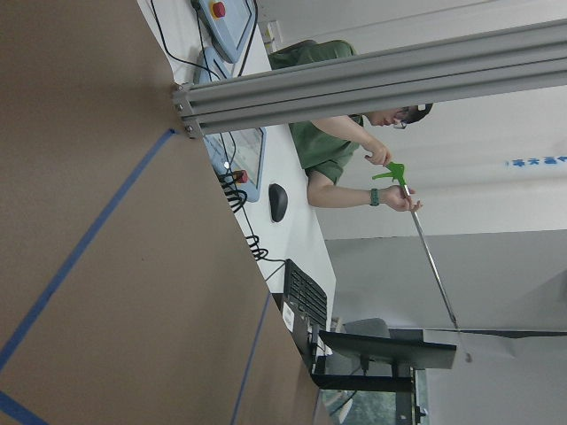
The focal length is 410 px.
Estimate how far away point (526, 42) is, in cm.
40.3
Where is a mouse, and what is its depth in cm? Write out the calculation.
Pixel: (276, 192)
Endpoints: (278, 185), (278, 221)
Apparent size = 221 - 185 = 36 px
Real size ≈ 9.3 cm
Distance = focal length * real size / apparent size = 410 * 9.3 / 36 = 105.9 cm
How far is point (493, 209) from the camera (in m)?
2.30
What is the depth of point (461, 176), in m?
2.38
